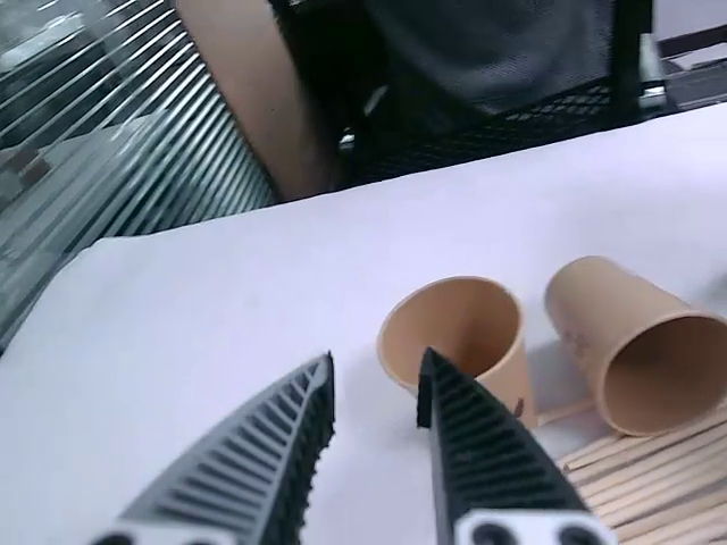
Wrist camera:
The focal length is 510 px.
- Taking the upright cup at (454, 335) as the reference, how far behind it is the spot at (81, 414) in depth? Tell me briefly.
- Around 0.123 m deeper.
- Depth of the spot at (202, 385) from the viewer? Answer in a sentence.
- The depth is 0.404 m.
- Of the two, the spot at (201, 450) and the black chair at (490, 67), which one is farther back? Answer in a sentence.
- The black chair at (490, 67) is further.
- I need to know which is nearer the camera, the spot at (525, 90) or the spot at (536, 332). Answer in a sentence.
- The spot at (536, 332) is the nearer one.
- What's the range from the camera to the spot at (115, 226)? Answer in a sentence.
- It's 0.809 m away.
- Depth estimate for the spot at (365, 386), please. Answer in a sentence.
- The depth is 0.350 m.
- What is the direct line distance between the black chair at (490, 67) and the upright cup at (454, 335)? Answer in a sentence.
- That's roughly 0.551 m.
